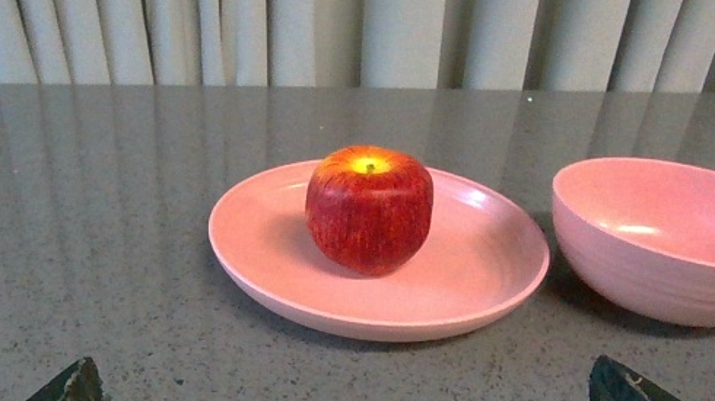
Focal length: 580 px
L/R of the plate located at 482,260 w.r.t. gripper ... right
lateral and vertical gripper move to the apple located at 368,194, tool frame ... 3.5 cm right, 5.8 cm down
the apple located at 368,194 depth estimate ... 29.9 cm
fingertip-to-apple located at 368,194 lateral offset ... 3.5 cm right
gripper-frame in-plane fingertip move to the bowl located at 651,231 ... 22.8 cm right, 10.9 cm down
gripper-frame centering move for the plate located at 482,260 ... 11.1 cm right, 11.4 cm down
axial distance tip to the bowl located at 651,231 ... 24.6 cm
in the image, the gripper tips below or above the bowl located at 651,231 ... below
